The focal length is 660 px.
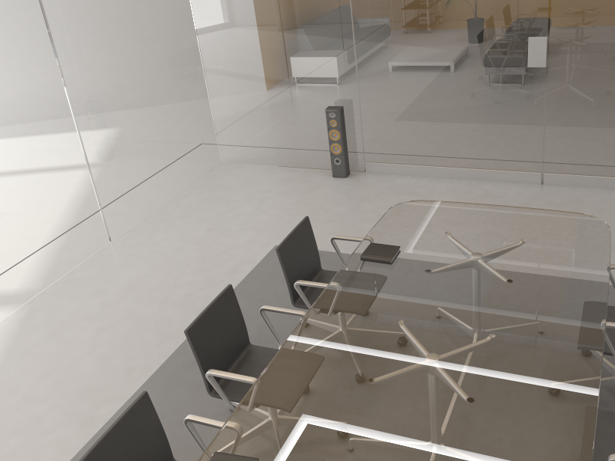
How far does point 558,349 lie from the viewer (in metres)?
2.82

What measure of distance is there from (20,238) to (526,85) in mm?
4247

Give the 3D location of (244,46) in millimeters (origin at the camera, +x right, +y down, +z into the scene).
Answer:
(-621, -1827, 6575)

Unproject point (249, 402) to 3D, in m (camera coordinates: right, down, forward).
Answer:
(-0.24, 0.71, 2.78)

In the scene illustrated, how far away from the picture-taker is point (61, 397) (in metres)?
4.12

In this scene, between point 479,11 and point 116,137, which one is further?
point 116,137

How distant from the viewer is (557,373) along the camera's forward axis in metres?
2.69

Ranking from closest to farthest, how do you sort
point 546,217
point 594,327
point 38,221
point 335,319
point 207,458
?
point 207,458, point 594,327, point 335,319, point 546,217, point 38,221

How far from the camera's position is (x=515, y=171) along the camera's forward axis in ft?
19.6

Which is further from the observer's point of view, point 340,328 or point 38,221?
point 38,221

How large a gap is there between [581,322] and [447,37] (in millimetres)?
3425

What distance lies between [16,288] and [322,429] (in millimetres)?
3365

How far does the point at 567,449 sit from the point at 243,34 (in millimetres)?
5213

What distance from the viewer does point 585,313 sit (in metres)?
3.02

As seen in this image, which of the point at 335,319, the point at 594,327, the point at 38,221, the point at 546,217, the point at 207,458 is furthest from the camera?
the point at 38,221

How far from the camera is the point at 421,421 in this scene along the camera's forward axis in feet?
8.38

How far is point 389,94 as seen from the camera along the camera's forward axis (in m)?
6.15

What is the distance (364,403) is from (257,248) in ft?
9.69

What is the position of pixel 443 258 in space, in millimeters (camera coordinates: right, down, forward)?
(745, 153, 3601)

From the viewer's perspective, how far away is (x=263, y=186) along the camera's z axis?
21.8 ft

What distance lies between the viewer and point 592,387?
2593mm

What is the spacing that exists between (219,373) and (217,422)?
0.32 metres

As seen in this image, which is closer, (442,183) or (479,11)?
(479,11)
